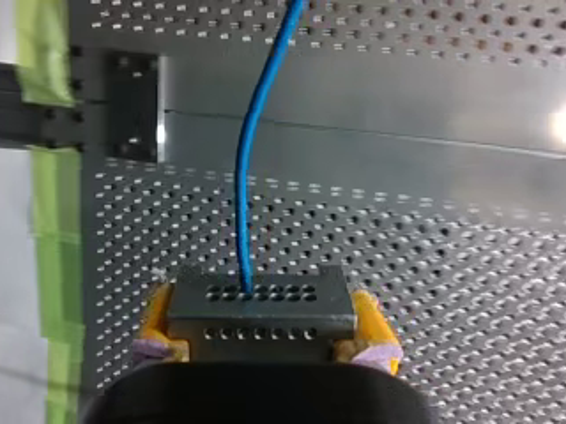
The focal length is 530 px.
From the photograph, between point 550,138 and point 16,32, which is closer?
point 550,138

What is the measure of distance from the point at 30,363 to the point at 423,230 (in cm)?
45.6

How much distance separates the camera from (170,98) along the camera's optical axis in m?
0.491

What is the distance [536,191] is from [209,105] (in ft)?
0.966

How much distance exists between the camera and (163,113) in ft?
1.624

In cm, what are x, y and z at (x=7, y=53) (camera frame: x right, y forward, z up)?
(-26.0, 49.8, 15.0)

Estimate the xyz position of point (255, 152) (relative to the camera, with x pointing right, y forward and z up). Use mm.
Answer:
(-25, 493, 55)

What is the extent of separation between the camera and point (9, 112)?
0.518 m

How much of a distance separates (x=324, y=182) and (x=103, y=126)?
218mm

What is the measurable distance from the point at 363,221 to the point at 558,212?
162 millimetres

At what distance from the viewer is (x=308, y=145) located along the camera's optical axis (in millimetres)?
484

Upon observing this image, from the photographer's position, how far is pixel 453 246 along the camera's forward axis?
1.605 feet

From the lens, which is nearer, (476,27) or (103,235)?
(476,27)

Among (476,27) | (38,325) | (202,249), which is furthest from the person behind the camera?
(38,325)

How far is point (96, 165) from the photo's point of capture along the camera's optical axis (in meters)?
0.518

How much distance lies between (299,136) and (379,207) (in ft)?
0.317

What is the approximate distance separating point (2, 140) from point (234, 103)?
244 millimetres

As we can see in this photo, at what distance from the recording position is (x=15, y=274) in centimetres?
56.7

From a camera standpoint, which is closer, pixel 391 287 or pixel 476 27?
pixel 476 27

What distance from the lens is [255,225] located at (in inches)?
20.07

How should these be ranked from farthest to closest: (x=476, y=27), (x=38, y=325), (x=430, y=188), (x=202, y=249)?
1. (x=38, y=325)
2. (x=202, y=249)
3. (x=430, y=188)
4. (x=476, y=27)

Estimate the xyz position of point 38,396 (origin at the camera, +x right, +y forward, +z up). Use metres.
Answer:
(-0.285, 0.604, -0.215)

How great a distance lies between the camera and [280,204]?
19.74 inches
